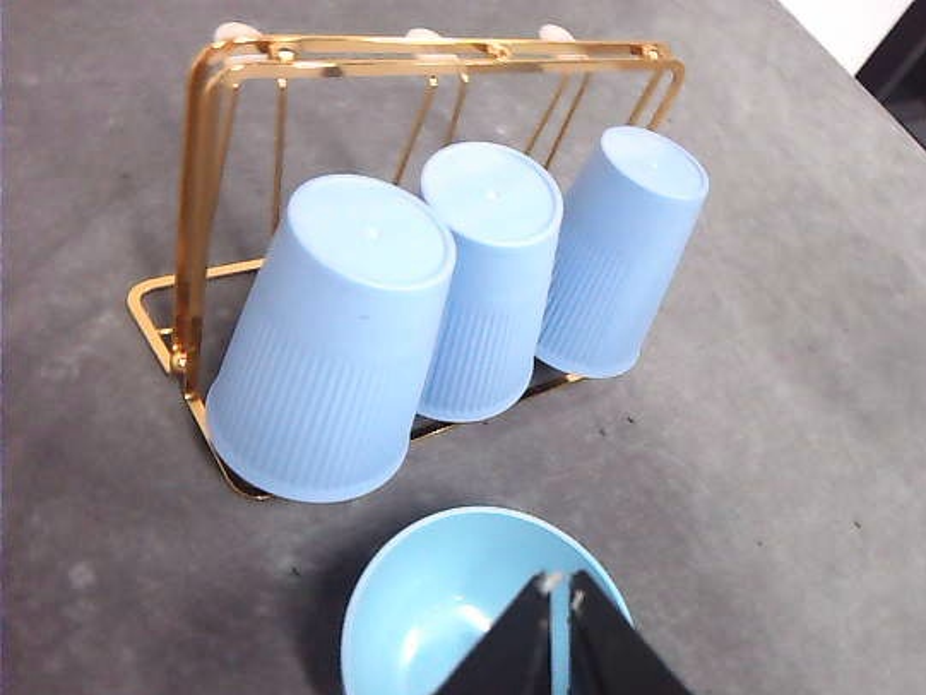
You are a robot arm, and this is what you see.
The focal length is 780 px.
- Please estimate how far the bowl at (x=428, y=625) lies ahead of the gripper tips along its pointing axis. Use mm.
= 177
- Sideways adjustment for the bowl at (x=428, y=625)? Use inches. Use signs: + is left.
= +2.3
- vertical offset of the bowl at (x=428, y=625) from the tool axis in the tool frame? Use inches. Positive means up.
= -5.2
